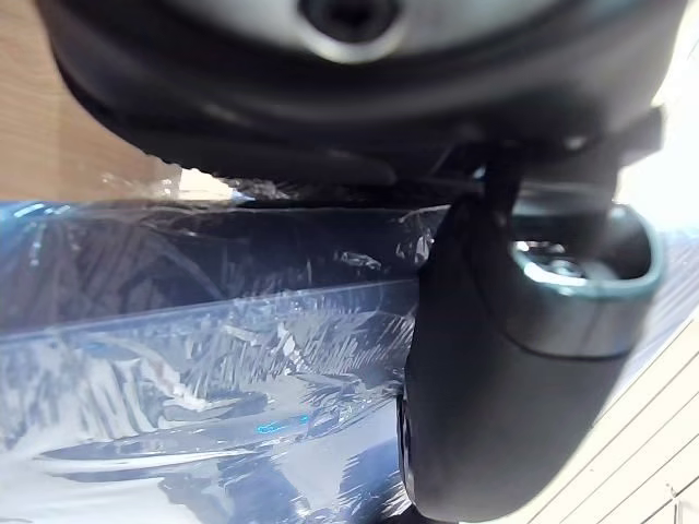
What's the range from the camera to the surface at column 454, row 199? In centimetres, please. about 7.0 cm
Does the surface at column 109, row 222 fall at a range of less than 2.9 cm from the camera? no
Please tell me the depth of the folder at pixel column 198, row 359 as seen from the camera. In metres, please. about 0.077 m
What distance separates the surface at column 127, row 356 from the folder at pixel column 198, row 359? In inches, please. about 0.6 in
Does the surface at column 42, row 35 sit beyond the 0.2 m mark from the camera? yes
